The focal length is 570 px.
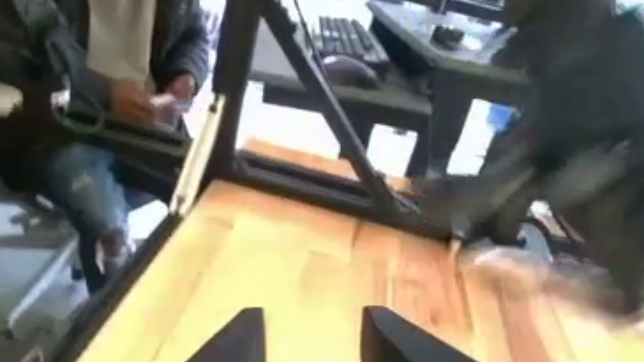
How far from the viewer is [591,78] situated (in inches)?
10.52

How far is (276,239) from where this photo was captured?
62.1 cm

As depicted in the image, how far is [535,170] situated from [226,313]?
0.294 meters

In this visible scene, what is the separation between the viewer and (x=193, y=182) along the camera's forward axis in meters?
0.640

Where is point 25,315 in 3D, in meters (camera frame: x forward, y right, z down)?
(1.485, -0.824, 0.371)

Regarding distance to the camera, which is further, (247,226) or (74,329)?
(247,226)

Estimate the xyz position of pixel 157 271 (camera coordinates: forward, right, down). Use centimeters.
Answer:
(51.5, -15.3, 8.4)

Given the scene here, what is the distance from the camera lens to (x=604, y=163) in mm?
278

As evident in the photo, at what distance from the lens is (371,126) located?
104.5cm

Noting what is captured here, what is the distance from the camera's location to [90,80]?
2.516 feet

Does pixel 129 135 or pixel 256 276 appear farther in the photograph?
pixel 129 135

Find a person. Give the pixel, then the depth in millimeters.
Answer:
[106,43], 1238 millimeters

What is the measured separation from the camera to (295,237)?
63.5 cm

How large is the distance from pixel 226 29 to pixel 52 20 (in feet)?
0.788

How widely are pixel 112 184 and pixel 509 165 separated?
3.370ft

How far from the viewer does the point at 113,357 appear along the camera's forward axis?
40.2 centimetres

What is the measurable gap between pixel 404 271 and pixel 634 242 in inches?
13.88

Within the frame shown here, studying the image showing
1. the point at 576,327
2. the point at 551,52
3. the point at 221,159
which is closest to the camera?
the point at 551,52
